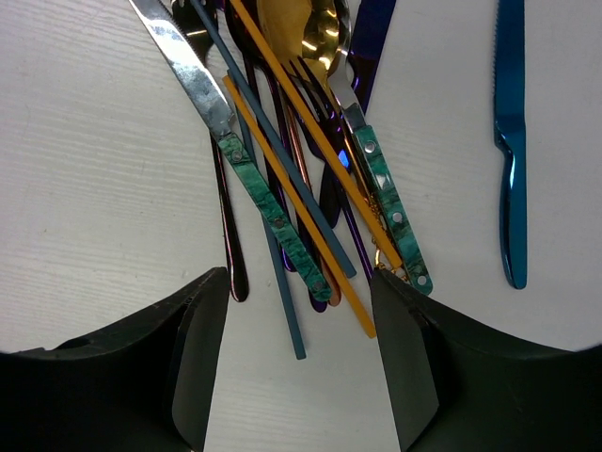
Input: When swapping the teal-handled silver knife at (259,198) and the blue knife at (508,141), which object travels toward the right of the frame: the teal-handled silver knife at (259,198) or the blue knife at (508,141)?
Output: The teal-handled silver knife
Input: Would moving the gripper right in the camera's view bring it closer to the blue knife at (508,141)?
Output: Yes
